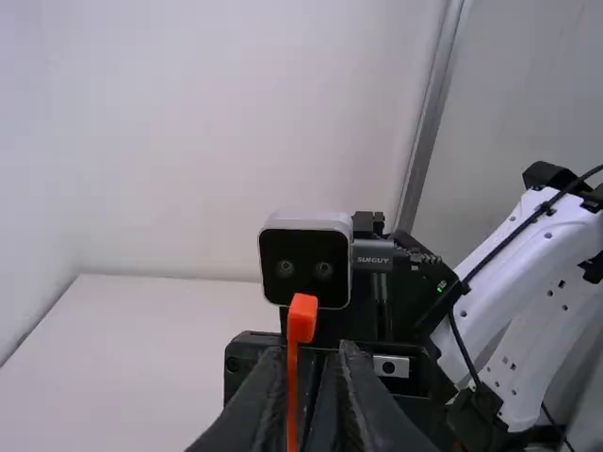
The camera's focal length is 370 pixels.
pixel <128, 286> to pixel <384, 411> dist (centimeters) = 93.5
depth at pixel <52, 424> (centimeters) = 53.5
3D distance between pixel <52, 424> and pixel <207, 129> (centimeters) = 60.2
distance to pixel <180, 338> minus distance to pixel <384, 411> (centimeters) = 67.4
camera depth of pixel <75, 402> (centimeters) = 57.2
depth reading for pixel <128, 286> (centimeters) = 87.6
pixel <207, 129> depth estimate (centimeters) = 81.8
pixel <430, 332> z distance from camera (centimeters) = 26.9
